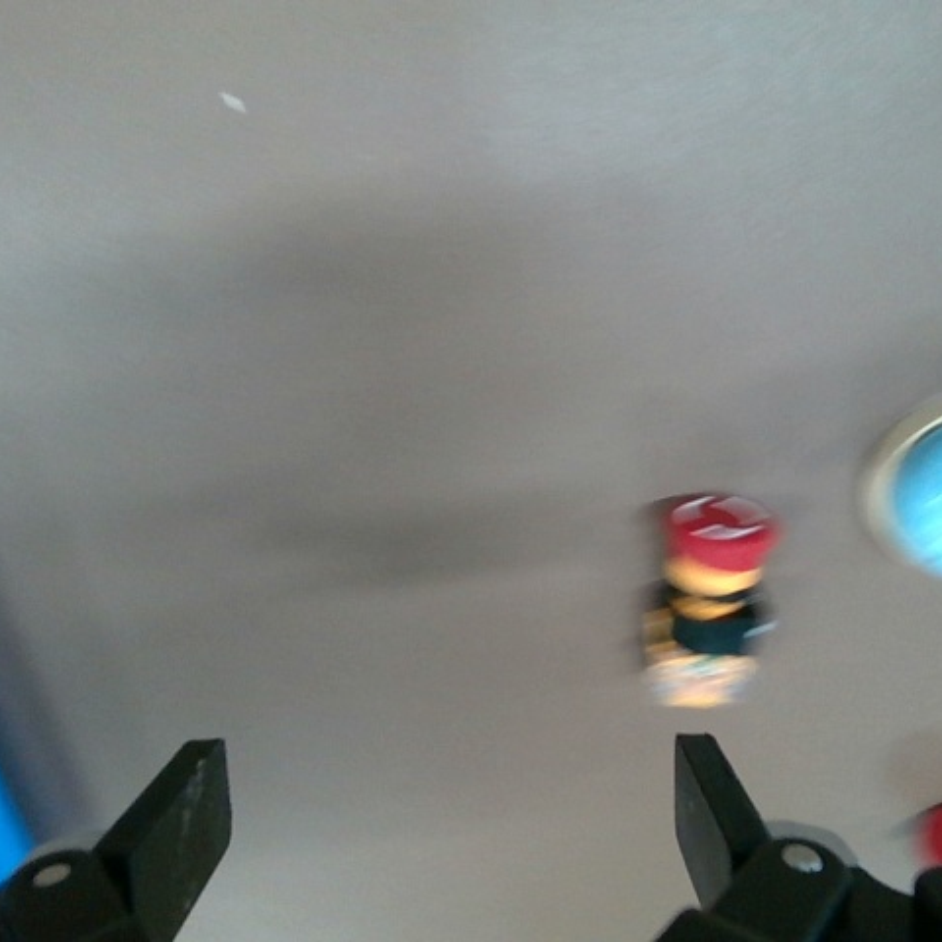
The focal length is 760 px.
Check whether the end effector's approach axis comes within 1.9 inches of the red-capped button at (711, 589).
no
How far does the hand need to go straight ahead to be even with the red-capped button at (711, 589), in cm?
10.9 centimeters
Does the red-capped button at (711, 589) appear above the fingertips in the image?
yes
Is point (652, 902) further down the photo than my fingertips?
yes
